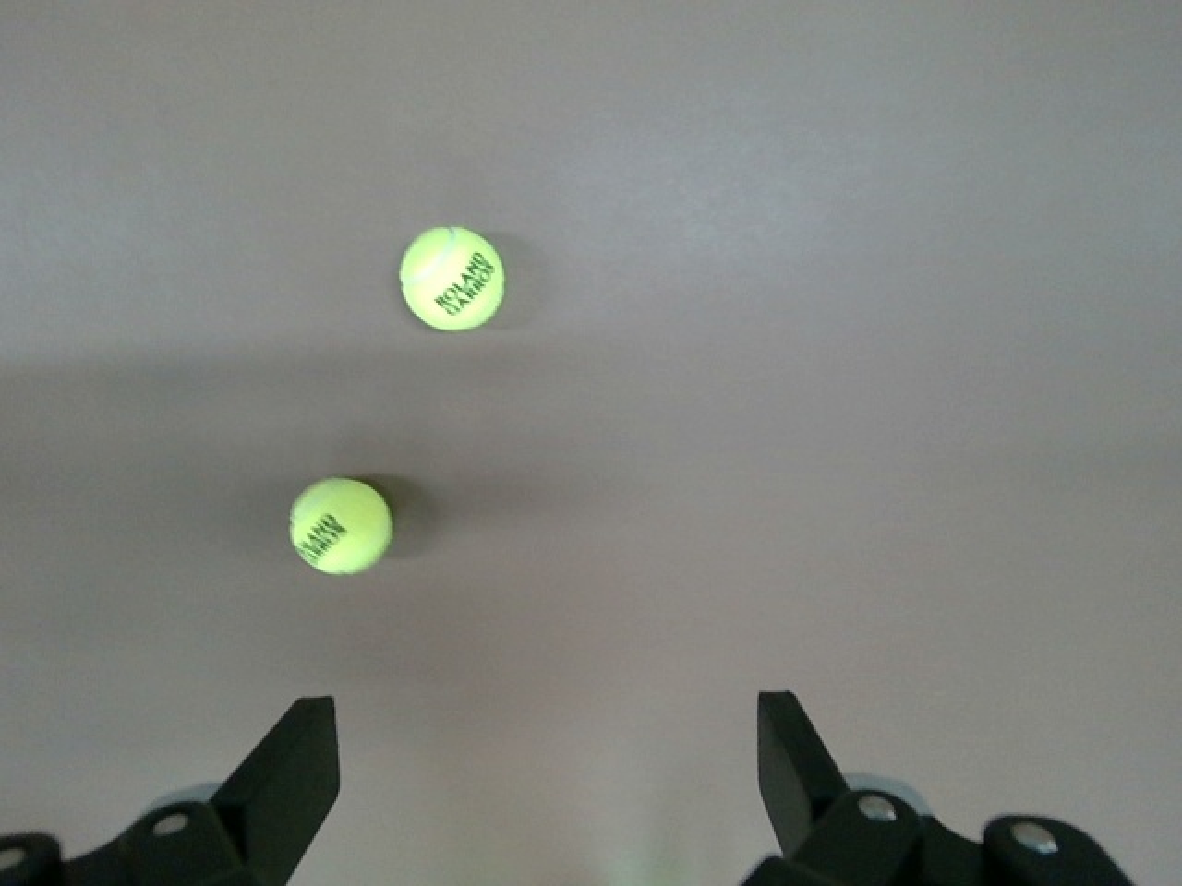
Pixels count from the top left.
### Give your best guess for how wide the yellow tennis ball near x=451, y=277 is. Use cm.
It measures about 6.5 centimetres.

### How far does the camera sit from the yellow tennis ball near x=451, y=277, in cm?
45.5 centimetres, roughly.

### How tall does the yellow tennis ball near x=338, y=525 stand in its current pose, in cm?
I'd say 5.9 centimetres.

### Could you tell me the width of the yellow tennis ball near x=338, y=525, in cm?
Probably around 6.8 centimetres.

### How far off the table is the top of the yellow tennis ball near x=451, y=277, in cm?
Its top is 5.4 centimetres up.

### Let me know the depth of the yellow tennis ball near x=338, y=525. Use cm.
Looks like 49.1 centimetres.

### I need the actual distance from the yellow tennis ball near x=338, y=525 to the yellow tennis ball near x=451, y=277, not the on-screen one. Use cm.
Best guess: 18.6 centimetres.

